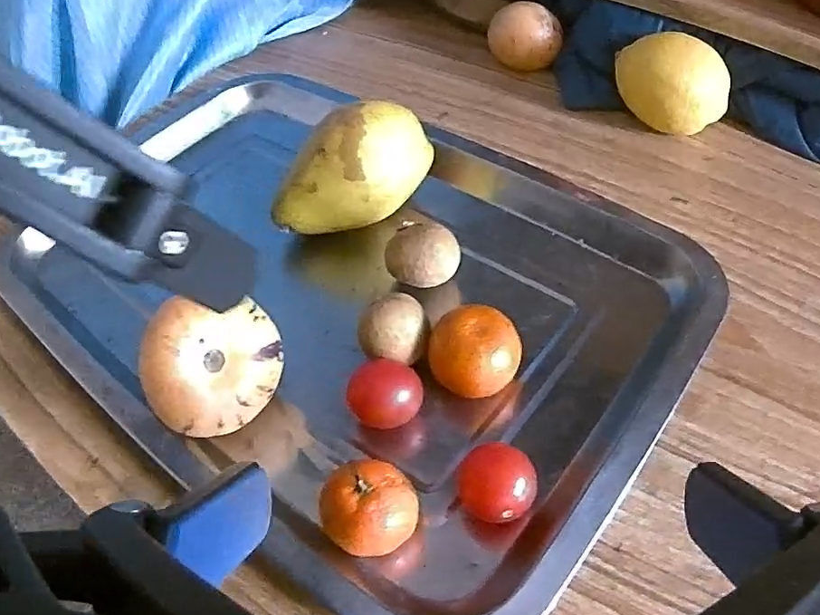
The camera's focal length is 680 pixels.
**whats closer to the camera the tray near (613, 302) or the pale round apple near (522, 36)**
the tray

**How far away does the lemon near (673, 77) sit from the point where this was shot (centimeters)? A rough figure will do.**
That's 32 cm.

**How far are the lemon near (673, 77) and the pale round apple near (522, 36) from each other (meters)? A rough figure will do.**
Straight line: 0.10 m.

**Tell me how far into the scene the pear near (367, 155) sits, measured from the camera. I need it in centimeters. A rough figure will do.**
It's about 26 cm away.

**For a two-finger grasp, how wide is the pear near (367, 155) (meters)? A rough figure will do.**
The pear near (367, 155): about 0.07 m.

